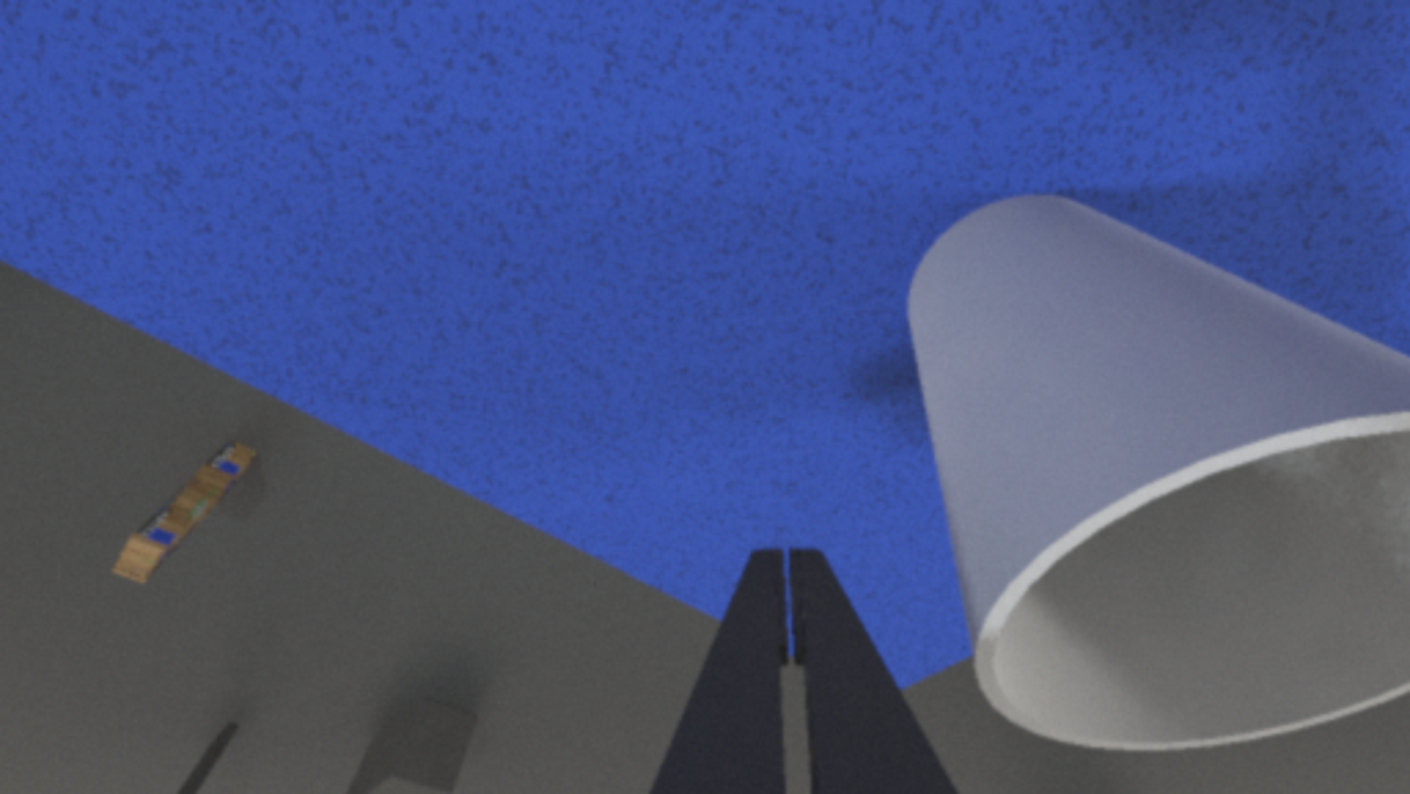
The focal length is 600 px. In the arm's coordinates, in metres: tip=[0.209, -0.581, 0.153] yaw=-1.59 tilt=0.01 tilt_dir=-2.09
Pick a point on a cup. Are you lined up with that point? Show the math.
Cup: at (1227, 564)
Spot straight below the gripper: (770, 338)
Offset right in the picture: about 0.098 m
Offset up in the picture: about -0.011 m
Picture right, in the arm's axes = (cos(yaw), sin(yaw)) = (cos(-1.59), sin(-1.59)) = (-0.019, -1.000)
Picture up, in the arm's axes = (-sin(yaw), cos(yaw)) = (1.000, -0.019)
Move = offset right * picture right + offset up * picture up = 0.098 * (-0.019, -1.000) + (-0.011) * (1.000, -0.019) = (-0.013, -0.098) m
Target = tip + move = (0.209, -0.581) + (-0.013, -0.098) = (0.196, -0.679) m
Length of the move = sqrt((-0.013)^2 + (-0.098)^2) = 0.099 m
Lined up (within 0.02 m)? 0.099 >= 0.02, so no
